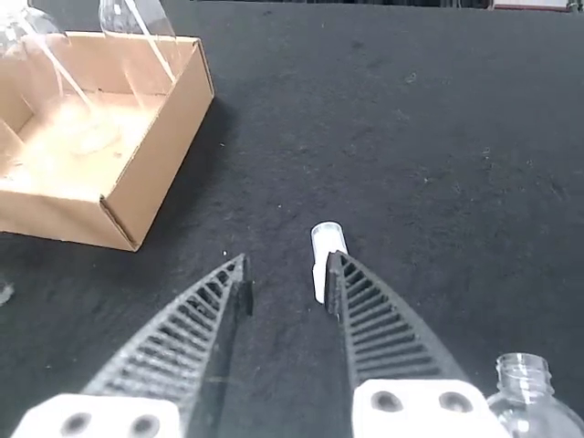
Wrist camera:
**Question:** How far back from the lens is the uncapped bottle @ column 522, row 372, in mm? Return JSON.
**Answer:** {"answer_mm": 163}

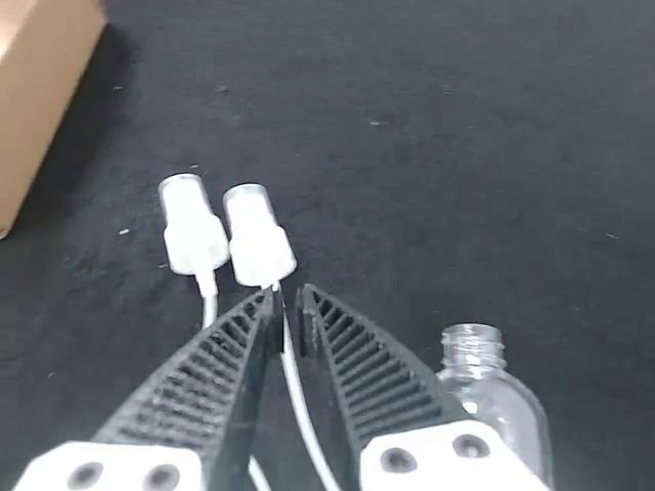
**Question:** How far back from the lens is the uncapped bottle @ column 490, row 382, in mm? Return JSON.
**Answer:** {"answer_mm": 149}

